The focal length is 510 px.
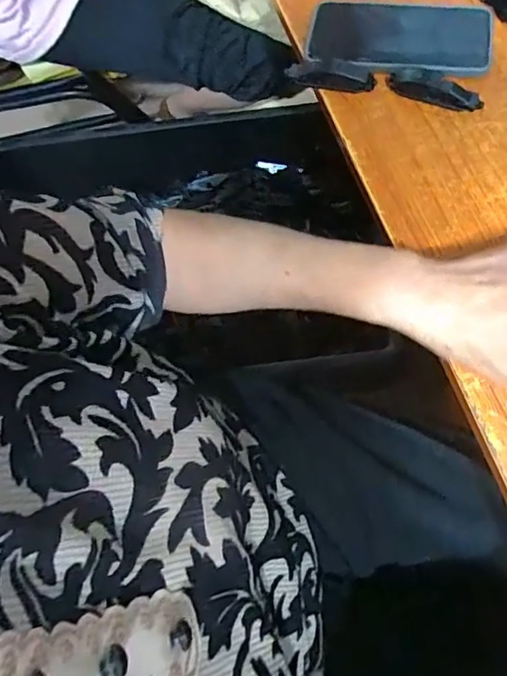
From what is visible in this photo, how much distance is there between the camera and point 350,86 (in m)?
0.403

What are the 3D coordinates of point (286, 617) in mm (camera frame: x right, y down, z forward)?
(28, 165, 360)

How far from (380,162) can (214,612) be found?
1.006 feet

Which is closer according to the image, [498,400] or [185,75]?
[498,400]

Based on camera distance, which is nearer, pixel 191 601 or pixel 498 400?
pixel 191 601

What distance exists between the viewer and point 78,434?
0.263 metres

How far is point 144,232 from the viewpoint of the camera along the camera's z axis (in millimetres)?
352

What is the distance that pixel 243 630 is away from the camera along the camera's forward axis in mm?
298

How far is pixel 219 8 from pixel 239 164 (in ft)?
0.905

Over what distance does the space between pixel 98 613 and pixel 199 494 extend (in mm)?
67

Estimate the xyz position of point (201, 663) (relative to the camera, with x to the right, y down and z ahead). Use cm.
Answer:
(-1.7, 13.9, 27.6)

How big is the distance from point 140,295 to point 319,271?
11.5cm

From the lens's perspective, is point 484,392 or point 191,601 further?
point 484,392

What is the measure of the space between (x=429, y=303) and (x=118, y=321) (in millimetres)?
198

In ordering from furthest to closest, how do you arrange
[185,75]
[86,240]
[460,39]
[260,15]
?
[185,75]
[260,15]
[460,39]
[86,240]

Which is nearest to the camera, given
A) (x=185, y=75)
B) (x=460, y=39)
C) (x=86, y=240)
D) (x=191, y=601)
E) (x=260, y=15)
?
(x=191, y=601)

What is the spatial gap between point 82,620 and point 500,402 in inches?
9.69

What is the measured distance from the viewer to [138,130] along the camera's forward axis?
2.666ft

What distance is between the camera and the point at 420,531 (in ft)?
1.354

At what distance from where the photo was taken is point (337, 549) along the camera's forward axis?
1.375 ft

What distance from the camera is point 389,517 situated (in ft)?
1.365

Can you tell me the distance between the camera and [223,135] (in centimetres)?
80.7

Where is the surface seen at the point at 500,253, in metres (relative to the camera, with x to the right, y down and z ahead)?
(0.162, -0.055, 0.305)
